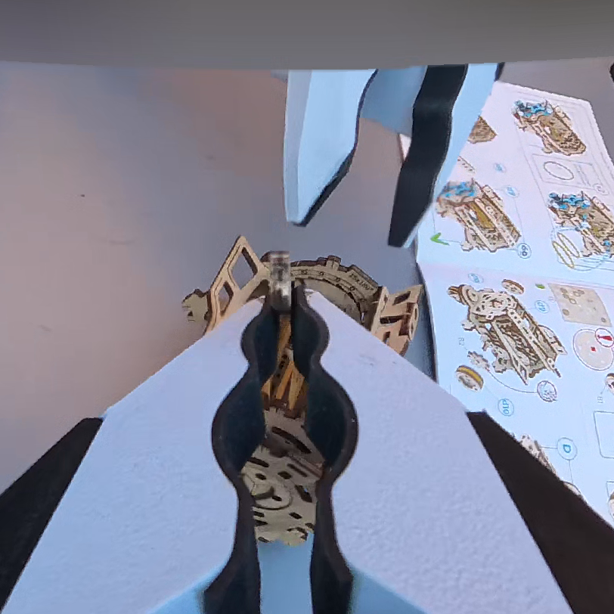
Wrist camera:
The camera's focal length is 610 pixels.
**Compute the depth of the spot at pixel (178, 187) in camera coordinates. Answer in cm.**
approximately 29.5 centimeters

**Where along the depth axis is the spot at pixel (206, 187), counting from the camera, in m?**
approximately 0.300 meters

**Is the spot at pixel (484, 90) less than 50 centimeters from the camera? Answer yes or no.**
yes

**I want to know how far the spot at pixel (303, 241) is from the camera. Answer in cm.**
approximately 29.7 centimeters

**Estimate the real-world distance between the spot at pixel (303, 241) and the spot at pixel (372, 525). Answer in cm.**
approximately 22.9 centimeters

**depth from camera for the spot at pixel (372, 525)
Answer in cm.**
approximately 7.5 centimeters

